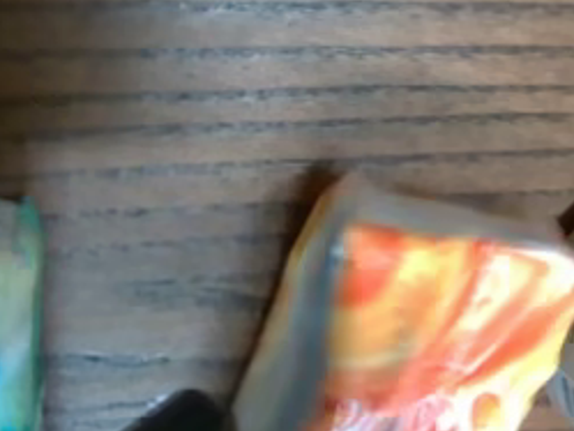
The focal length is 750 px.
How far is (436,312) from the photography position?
0.125m

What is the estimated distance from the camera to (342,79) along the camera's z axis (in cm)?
13.8

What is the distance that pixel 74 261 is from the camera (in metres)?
0.139

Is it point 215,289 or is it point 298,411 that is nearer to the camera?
point 298,411

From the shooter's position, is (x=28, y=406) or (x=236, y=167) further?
(x=236, y=167)

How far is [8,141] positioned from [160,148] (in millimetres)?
23

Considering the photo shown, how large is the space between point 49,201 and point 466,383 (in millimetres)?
77

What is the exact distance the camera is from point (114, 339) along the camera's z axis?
0.145 meters

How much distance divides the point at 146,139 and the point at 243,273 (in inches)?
1.22

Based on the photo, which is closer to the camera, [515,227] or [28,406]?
[28,406]

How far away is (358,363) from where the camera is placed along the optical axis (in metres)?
0.122

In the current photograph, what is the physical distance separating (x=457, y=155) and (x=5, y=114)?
81 millimetres

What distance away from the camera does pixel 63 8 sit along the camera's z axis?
12.5cm

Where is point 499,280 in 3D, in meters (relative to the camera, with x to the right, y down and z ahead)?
(0.037, 0.011, 0.128)

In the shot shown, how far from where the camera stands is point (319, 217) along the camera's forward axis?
13.5 centimetres

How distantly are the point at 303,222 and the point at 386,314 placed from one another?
3.1 centimetres

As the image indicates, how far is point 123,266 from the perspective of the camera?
0.461 feet

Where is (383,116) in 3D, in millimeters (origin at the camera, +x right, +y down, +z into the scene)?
(19, -19, 142)

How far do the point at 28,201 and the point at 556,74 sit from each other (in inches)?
4.00

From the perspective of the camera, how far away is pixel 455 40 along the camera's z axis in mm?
140

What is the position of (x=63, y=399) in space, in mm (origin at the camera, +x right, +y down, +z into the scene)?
(-39, 33, 146)
